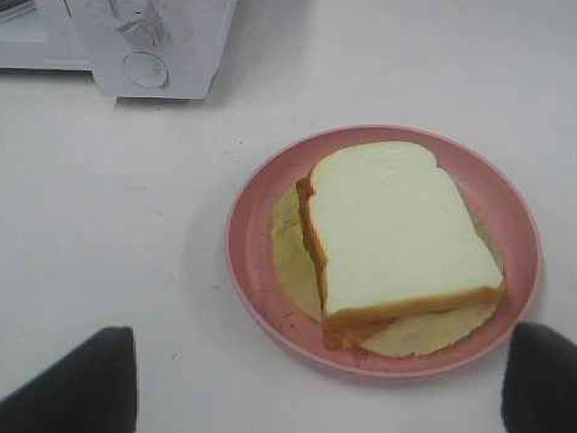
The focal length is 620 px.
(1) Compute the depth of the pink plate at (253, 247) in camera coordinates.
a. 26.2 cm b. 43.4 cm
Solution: b.
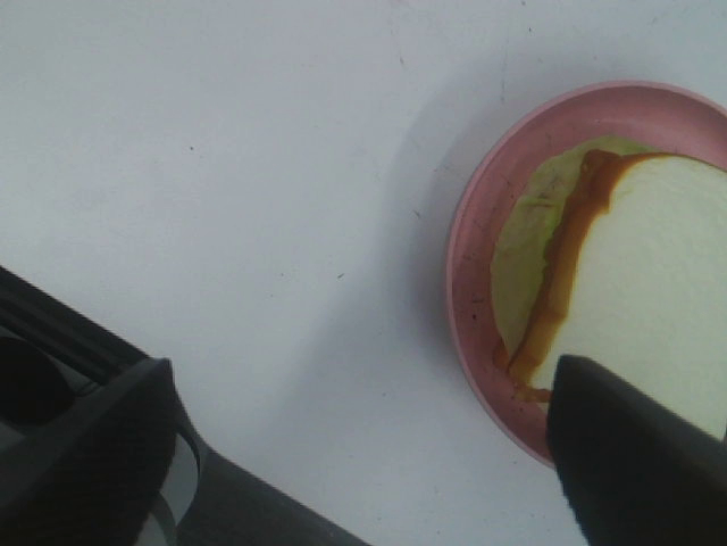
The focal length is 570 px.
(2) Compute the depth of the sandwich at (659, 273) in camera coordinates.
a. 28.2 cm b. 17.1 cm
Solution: a.
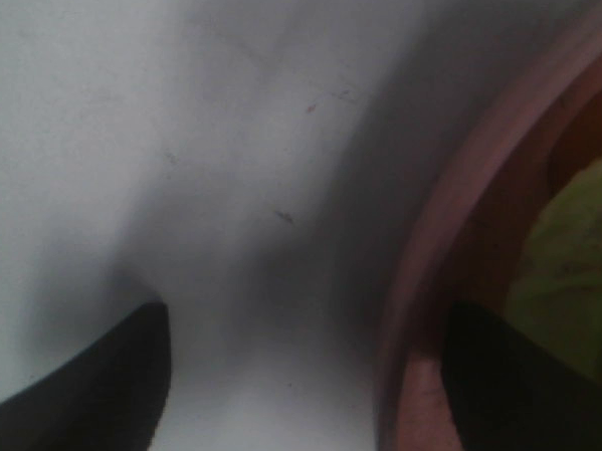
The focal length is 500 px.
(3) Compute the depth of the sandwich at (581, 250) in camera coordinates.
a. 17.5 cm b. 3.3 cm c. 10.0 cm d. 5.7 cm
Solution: c.
